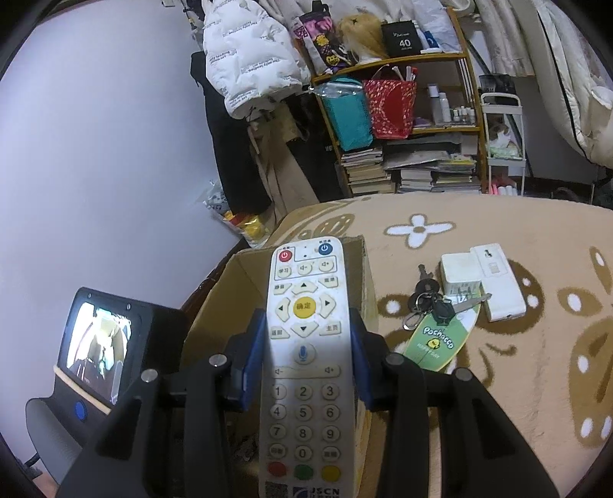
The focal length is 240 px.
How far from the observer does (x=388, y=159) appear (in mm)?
965

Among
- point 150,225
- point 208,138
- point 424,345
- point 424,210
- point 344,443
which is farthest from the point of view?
point 208,138

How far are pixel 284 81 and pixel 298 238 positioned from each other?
0.550 metres

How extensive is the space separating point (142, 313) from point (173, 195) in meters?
1.050

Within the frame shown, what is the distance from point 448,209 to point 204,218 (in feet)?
3.492

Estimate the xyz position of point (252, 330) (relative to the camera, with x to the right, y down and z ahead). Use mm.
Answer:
(-24, 34, 100)

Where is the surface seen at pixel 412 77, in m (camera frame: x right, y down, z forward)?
(0.392, -0.656, 0.623)

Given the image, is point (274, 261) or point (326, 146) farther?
point (326, 146)

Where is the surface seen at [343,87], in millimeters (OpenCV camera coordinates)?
(151, -669, 766)

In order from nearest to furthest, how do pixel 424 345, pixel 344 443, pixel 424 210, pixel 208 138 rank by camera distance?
pixel 344 443, pixel 424 345, pixel 424 210, pixel 208 138

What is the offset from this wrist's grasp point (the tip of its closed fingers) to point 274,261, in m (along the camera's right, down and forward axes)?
(-0.019, -0.032, 0.007)

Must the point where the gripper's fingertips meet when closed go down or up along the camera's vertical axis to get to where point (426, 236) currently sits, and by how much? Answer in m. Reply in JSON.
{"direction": "up", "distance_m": 0.064}

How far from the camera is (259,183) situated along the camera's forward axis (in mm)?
1011

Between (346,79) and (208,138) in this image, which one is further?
(208,138)

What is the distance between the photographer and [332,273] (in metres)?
0.123

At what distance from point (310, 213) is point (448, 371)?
0.444 metres

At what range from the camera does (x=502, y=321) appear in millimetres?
181

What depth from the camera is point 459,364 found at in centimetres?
17.6

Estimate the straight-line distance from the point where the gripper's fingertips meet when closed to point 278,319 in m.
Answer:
0.022

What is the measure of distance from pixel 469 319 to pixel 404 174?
2.989 feet

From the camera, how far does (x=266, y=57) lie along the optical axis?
57.8cm

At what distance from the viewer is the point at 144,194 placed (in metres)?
0.825

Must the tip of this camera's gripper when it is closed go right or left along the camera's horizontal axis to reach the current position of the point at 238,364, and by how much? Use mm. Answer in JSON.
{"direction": "left", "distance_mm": 26}

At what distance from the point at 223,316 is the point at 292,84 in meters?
0.751

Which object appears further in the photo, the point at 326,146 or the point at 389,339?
the point at 326,146

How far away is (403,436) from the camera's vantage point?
0.144 ft

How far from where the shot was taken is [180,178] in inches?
37.72
